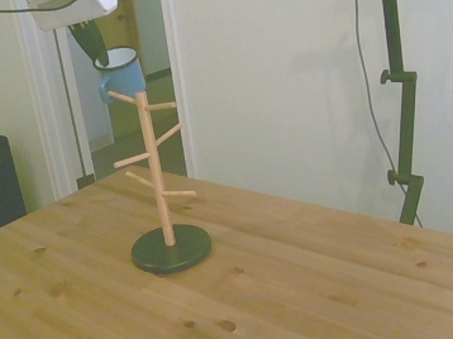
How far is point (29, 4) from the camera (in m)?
0.946
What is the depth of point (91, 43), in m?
0.941
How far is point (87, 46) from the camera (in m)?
0.951
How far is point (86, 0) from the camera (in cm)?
86.8
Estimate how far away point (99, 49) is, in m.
0.949
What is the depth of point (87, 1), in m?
0.868
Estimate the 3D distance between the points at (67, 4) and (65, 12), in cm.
2.1
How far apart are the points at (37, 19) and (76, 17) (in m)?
0.108
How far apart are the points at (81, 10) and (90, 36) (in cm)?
5.7
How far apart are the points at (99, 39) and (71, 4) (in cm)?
8.7
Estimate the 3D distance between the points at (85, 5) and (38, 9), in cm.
12.8
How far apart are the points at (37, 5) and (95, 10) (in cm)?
14.6
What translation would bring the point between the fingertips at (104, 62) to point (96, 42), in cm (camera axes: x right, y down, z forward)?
-0.7, -3.5, -3.3
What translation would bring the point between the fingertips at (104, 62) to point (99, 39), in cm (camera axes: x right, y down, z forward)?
-0.4, -4.0, -2.8
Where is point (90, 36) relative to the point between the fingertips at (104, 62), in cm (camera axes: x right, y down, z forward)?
-1.6, -4.5, -4.6
